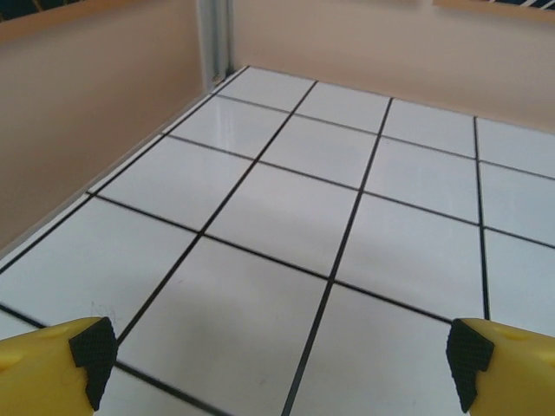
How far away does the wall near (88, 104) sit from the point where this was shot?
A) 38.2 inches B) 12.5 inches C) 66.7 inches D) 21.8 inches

B) 12.5 inches

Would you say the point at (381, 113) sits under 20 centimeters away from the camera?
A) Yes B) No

B) No

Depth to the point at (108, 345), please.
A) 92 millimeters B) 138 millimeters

A) 92 millimeters

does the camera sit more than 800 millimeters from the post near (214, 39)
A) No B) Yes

A) No

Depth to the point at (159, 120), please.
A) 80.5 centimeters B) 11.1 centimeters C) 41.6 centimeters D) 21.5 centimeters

C) 41.6 centimeters

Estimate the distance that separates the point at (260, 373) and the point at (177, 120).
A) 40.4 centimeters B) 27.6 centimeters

B) 27.6 centimeters

